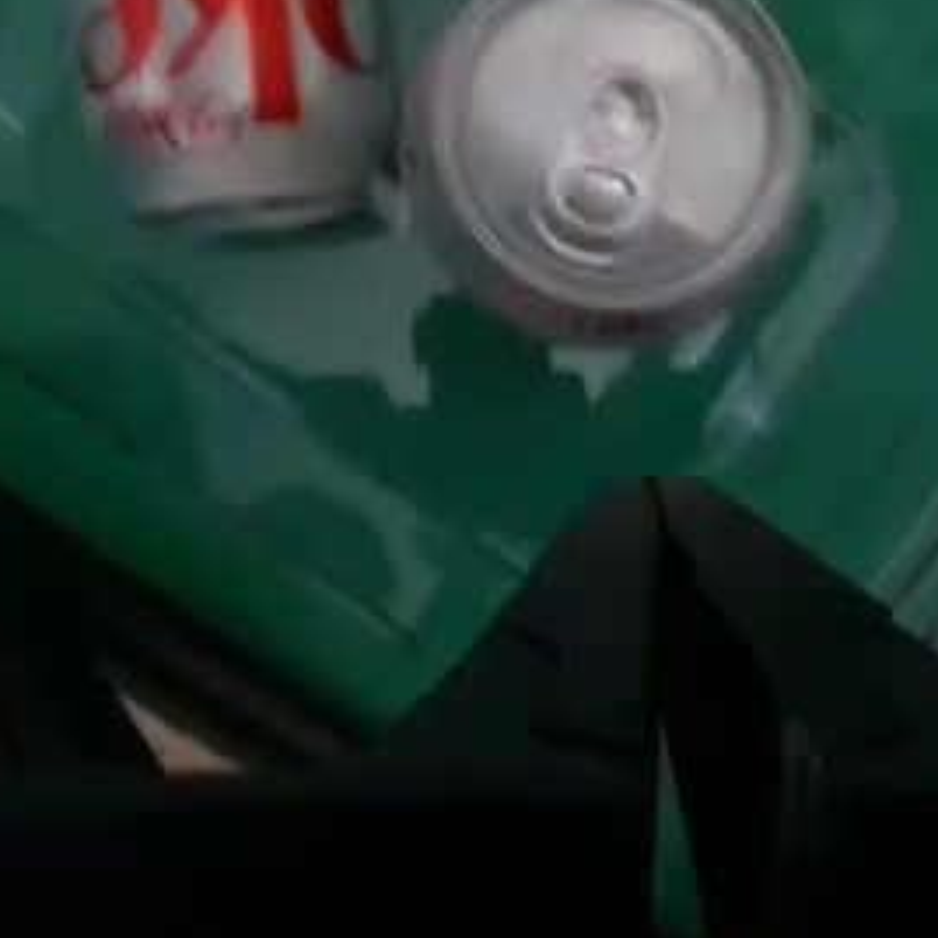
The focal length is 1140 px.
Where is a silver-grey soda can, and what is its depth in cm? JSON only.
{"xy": [610, 131], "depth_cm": 17.0}
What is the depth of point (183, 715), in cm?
28.7
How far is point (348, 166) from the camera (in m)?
0.241
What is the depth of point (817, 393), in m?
0.308
